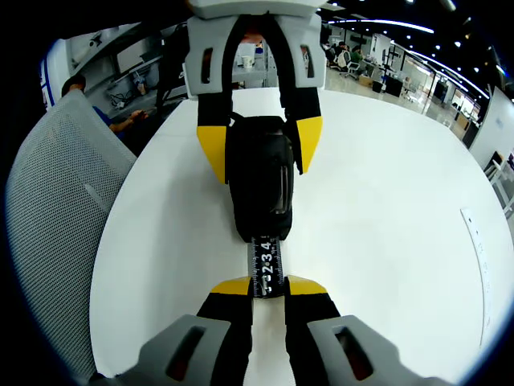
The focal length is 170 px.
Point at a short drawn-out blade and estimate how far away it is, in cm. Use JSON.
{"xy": [265, 262], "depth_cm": 12.6}
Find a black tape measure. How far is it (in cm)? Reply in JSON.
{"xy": [259, 173], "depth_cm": 11.2}
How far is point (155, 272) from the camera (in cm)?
12.9
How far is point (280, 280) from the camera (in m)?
0.116
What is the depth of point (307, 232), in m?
0.152
